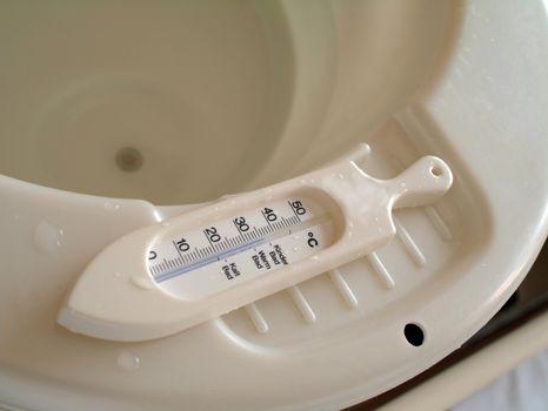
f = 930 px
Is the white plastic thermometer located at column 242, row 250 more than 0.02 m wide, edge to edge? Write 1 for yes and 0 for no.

1

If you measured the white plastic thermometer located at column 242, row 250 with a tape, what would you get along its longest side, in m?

~0.150 m

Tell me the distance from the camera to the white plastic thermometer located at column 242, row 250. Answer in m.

~0.337 m

